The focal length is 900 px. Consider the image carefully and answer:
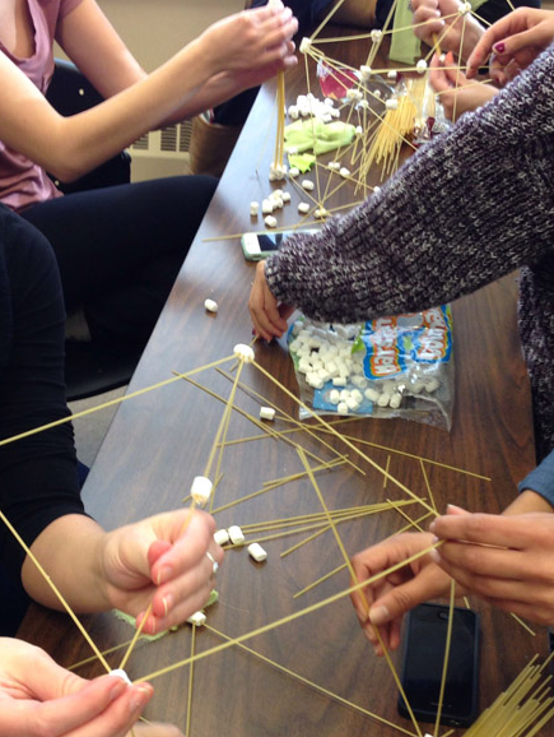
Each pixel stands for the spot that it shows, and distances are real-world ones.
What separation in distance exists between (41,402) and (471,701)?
2.05ft

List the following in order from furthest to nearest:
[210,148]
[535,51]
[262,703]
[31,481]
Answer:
[210,148] > [535,51] > [31,481] > [262,703]

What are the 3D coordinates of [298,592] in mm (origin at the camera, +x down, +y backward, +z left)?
(223, -889, -22)

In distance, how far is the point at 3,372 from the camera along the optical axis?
1112 millimetres

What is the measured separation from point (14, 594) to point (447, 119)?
3.70 feet

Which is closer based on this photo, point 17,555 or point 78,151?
point 17,555

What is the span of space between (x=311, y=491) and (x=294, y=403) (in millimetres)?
156

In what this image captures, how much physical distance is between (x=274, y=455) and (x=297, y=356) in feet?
0.61

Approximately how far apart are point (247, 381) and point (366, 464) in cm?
20

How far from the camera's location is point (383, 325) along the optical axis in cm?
125

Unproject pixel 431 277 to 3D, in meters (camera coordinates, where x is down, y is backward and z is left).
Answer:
(-0.11, -1.07, -0.18)

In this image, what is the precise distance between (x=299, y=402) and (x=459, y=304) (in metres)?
0.35

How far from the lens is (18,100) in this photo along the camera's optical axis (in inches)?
62.6

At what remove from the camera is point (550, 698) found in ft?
2.58

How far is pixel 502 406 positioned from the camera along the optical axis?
3.69 feet

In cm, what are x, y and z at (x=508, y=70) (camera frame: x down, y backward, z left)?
(-54, -169, -42)

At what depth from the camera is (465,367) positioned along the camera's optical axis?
3.90ft

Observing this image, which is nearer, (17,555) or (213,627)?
(213,627)

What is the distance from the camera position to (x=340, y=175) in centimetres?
157

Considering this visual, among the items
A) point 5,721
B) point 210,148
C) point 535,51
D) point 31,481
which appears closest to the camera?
point 5,721

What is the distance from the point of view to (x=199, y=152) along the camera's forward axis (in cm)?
240

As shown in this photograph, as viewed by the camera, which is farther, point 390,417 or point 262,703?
point 390,417

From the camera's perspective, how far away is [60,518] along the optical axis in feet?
3.22
